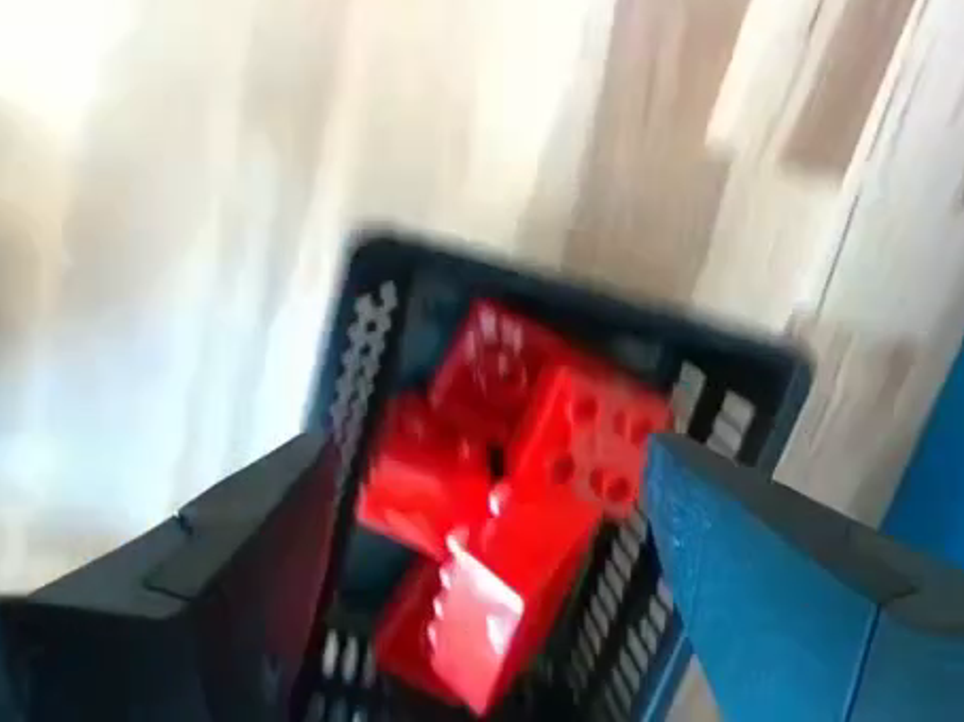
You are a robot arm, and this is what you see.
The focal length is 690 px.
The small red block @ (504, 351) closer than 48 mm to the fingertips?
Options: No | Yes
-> No
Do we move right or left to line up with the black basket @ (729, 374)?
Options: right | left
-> right
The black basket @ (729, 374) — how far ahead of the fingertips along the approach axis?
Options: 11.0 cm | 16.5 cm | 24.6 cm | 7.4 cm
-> 7.4 cm
